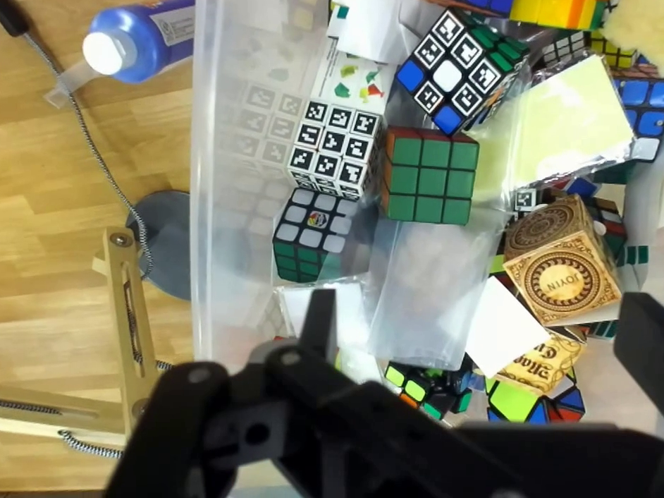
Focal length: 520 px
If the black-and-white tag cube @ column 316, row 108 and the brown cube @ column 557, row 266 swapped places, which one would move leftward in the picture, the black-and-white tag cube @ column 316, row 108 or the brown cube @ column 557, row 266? the brown cube
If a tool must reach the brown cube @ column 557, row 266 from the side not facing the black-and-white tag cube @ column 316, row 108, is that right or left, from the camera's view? right
